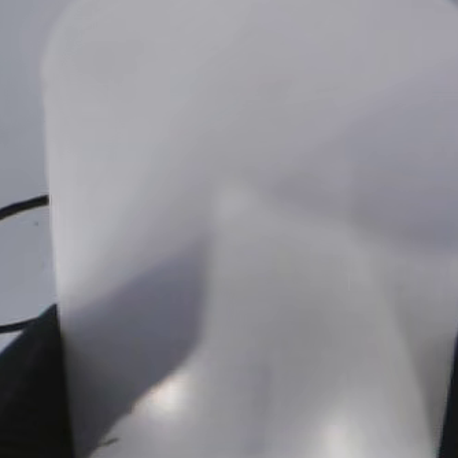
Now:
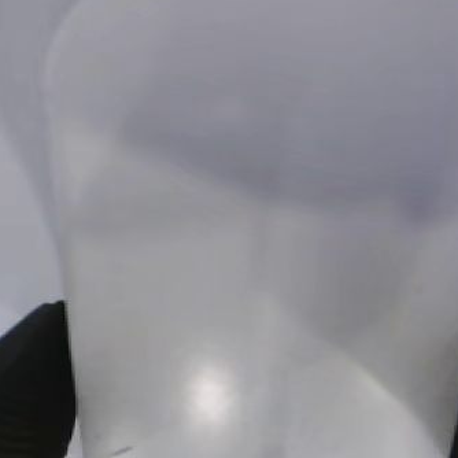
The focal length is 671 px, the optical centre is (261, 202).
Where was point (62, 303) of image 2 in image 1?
on the gripper
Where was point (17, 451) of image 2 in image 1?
on the gripper
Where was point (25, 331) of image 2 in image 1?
on the gripper
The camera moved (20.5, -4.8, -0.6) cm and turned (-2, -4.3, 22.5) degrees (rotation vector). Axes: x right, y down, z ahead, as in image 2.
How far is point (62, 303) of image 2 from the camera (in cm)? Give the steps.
Same point in image 1: it moves with the camera, so can't triangulate
Depth ~ 11.6 cm
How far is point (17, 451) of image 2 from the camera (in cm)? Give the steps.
Same point in image 1: it moves with the camera, so can't triangulate
Depth ~ 9.4 cm
